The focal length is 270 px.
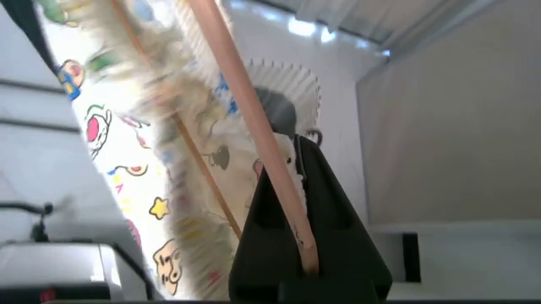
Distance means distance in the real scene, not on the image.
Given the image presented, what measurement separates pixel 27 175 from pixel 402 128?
1.488m

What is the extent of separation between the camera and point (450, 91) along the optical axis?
1062mm

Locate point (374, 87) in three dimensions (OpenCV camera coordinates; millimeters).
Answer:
(569, -342, 1457)

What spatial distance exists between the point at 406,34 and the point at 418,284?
4.264 feet

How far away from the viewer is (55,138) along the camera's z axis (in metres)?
0.974

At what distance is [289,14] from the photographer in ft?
4.781

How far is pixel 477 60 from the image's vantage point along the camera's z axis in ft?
3.249

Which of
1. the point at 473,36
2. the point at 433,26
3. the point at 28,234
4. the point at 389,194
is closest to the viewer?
the point at 28,234

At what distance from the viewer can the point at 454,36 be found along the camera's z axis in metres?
1.095

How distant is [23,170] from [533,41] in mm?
1732

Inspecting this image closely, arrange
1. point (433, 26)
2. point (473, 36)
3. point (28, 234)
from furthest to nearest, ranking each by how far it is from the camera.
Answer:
point (433, 26) > point (473, 36) > point (28, 234)

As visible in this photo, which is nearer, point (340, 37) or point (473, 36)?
point (473, 36)

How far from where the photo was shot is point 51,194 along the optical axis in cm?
93.3

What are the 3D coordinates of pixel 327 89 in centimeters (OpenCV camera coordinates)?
(31.8, -33.1, 145.3)

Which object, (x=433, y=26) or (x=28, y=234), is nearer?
(x=28, y=234)

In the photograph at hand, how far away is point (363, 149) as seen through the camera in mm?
1440

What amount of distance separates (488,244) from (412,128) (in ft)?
1.680

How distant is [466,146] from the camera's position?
3.199ft

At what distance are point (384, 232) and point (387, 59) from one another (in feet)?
3.438

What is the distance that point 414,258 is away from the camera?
1.182 metres

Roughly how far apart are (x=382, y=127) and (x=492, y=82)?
19.14 inches

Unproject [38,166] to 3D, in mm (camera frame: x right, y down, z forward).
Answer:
(-800, 55, 937)
